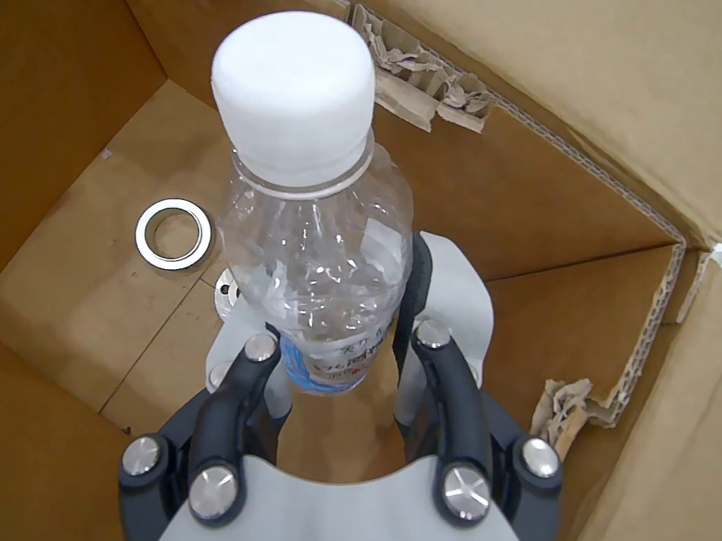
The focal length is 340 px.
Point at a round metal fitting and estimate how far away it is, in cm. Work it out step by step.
Position in the image: (166, 207)
Edge pixels: (135, 234), (211, 234)
Apparent size = 211 − 135 = 76 px
Real size ≈ 5.0 cm
Distance = focal length × real size ÷ apparent size = 340 × 5.0 ÷ 76 = 22.4 cm
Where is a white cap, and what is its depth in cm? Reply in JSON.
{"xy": [291, 78], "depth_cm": 5.2}
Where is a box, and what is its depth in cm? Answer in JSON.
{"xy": [558, 36], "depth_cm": 11.3}
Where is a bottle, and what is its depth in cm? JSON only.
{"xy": [313, 225], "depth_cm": 7.2}
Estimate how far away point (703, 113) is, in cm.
11.7
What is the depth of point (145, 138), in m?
0.253
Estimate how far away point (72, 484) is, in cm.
16.4
